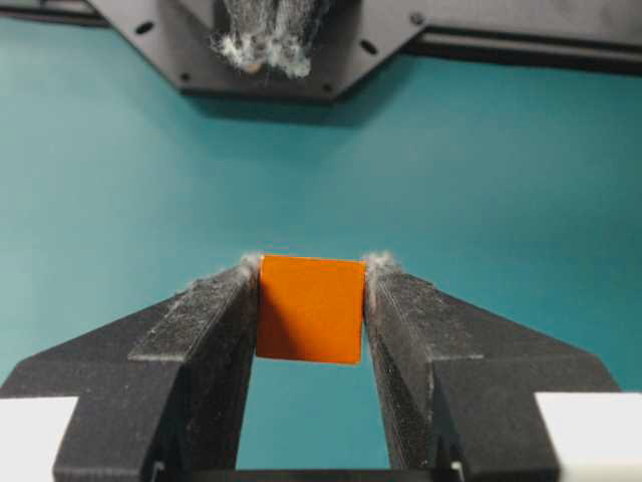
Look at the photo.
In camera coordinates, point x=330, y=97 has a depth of 13.7 in.
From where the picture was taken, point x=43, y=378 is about 3.3 in away.
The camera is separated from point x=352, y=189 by 13.8 in.
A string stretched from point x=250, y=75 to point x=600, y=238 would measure 8.3 in.
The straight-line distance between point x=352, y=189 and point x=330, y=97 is 2.0 in.
